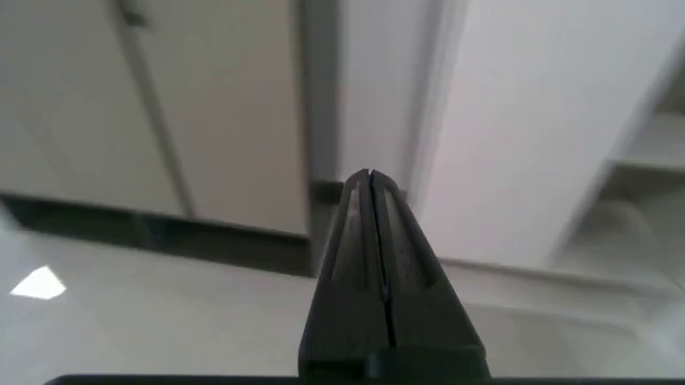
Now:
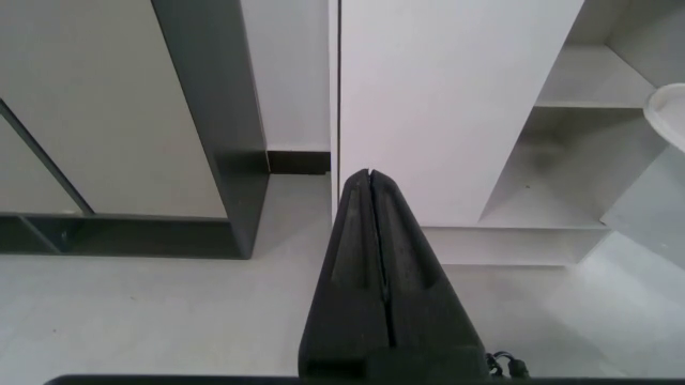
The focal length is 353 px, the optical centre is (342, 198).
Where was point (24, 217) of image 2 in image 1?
[138, 214]
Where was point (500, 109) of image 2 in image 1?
[580, 159]
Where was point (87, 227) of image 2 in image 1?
[182, 230]
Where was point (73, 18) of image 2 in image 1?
[233, 59]
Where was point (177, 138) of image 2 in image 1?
[284, 159]
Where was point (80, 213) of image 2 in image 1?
[182, 215]
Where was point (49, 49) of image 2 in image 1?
[208, 80]
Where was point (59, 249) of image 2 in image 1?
[158, 247]
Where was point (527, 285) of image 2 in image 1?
[593, 342]
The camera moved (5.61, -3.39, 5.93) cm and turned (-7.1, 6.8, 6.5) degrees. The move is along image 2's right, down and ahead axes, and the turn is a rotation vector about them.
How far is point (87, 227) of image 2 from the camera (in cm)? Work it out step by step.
Same point in image 1: (182, 230)
Lens distortion: small
Without the rotation = (182, 230) rotated by (7.1, -6.8, -6.5) degrees = (132, 208)
Disparity in x = 132 - 87 = 45 px
Pixels from centre = 132 - 342 = -210 px
Depth = (focal length * move right - pixels from centre * move ahead) / disparity = (353 * 5.61 - (-210) * 5.93) / 45 = (1980.33 - (-1245.3)) / 45 = 3225.63 / 45 = 71.7 cm
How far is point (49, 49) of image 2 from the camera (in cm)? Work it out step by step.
Same point in image 1: (208, 80)
Lens distortion: small
Without the rotation = (208, 80) rotated by (7.1, -6.8, -6.5) degrees = (132, 41)
Disparity in x = 132 - 49 = 83 px
Pixels from centre = 132 - 342 = -210 px
Depth = (focal length * move right - pixels from centre * move ahead) / disparity = (353 * 5.61 - (-210) * 5.93) / 83 = (1980.33 - (-1245.3)) / 83 = 3225.63 / 83 = 38.9 cm
